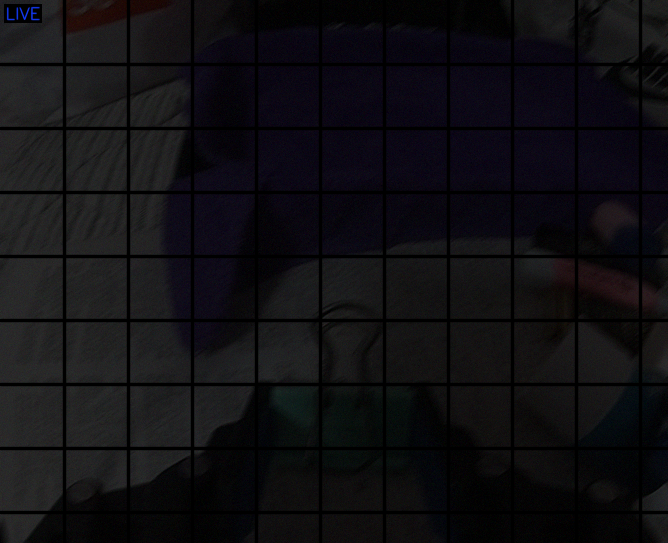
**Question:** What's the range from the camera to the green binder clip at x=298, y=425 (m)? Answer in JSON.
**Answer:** {"estimate_m": 0.105}

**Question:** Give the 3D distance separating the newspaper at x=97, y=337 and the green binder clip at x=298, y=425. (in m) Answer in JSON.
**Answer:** {"estimate_m": 0.093}

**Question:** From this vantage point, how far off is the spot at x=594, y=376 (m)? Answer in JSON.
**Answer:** {"estimate_m": 0.094}

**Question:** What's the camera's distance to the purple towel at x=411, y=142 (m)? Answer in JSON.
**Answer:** {"estimate_m": 0.211}

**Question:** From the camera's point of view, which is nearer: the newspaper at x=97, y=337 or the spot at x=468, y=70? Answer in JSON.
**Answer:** {"estimate": "newspaper at x=97, y=337"}

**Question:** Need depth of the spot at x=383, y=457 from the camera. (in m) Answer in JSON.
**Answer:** {"estimate_m": 0.105}

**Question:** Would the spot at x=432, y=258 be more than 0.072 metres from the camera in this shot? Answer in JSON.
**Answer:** {"estimate": true}

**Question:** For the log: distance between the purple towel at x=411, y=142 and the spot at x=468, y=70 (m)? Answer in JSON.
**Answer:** {"estimate_m": 0.140}

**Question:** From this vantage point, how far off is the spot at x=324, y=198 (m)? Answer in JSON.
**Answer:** {"estimate_m": 0.140}

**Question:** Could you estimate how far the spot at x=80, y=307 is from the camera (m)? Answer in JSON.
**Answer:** {"estimate_m": 0.142}

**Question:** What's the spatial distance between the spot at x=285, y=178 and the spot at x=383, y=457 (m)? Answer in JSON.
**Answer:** {"estimate_m": 0.100}

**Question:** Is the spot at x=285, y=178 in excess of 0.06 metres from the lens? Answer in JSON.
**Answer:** {"estimate": true}

